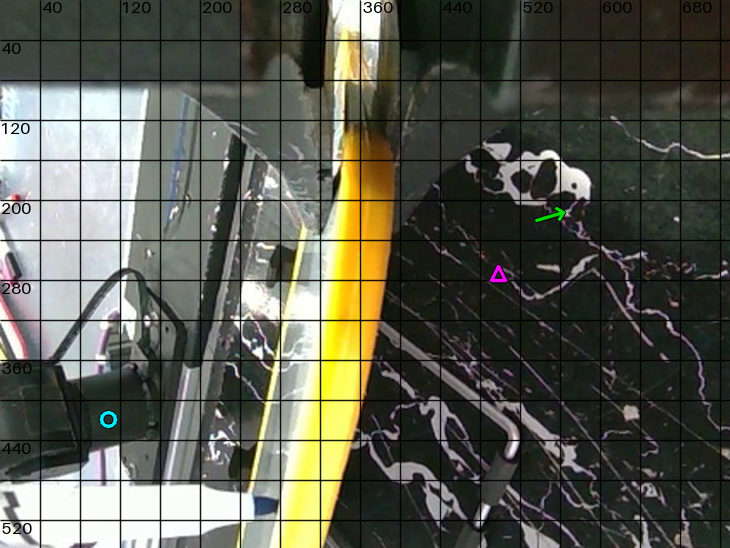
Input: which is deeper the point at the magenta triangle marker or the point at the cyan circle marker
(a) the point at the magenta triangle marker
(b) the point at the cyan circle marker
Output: (b) the point at the cyan circle marker
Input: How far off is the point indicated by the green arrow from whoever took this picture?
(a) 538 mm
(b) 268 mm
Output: (b) 268 mm
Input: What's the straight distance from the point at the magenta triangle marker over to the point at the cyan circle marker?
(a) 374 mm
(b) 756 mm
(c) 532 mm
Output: (a) 374 mm
